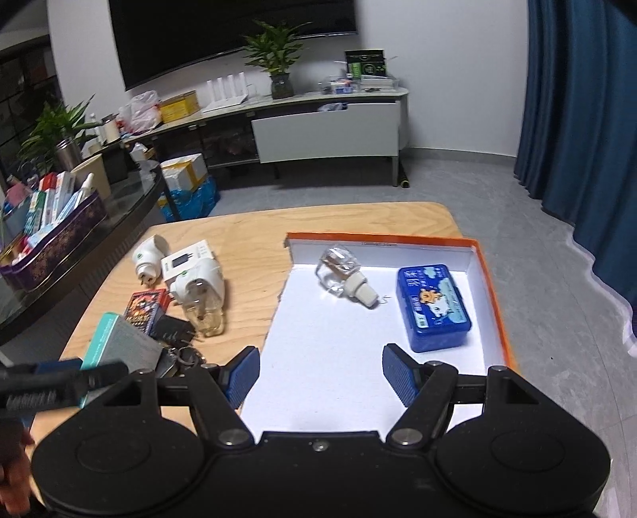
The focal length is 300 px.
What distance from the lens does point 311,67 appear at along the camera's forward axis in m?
1.255

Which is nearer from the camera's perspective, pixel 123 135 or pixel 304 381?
pixel 304 381

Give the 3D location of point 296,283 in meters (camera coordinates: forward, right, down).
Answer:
(0.361, -0.029, 0.005)

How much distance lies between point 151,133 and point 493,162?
6.266 ft

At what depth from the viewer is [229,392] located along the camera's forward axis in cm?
9.6

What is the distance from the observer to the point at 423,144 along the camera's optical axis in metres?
1.503

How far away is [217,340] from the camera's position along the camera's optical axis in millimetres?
314

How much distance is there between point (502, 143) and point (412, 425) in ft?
6.147

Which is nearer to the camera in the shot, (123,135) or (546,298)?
(546,298)

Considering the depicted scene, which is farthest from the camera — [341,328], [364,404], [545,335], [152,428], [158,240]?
[545,335]

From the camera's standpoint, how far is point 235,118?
1.200 meters

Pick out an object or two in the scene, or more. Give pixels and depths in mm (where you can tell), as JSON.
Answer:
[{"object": "table", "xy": [247, 311], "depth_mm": 341}, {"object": "plugs", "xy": [198, 283], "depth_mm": 314}, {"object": "clear glass bottle", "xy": [344, 274]}, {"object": "card pack", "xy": [145, 311], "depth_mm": 332}, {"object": "tray", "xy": [339, 346], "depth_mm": 290}, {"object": "blue case", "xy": [433, 309], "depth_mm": 266}]

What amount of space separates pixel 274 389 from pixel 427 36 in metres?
1.634

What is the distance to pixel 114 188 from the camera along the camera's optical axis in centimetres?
60.9

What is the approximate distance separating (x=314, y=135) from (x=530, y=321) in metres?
1.056

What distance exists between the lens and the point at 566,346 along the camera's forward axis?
62.2cm

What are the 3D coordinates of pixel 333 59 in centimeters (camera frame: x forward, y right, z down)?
(121.2, 7.3, -112.5)

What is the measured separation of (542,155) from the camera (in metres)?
1.036
